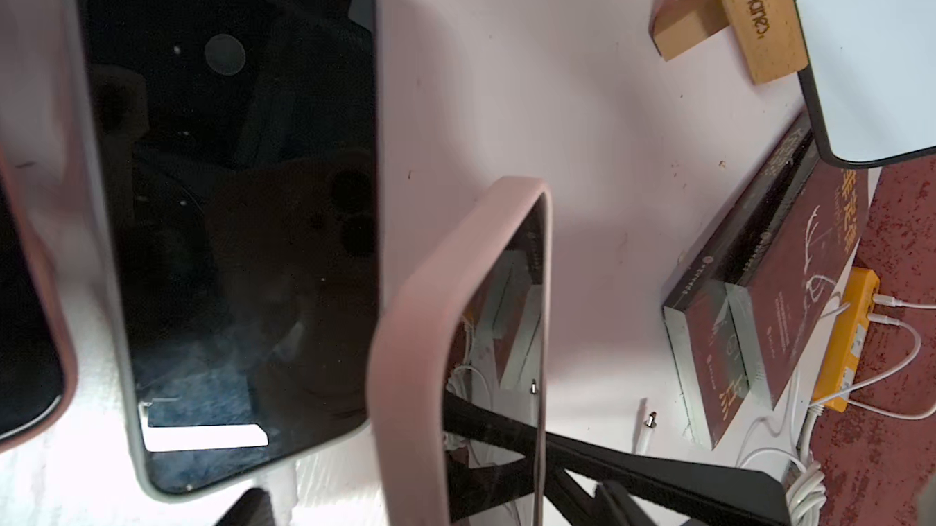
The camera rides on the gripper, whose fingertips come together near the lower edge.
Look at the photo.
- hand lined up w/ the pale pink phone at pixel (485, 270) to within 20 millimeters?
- no
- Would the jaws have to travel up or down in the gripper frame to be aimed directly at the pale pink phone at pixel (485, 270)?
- up
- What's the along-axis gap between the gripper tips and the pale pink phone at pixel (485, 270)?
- about 9 millimeters
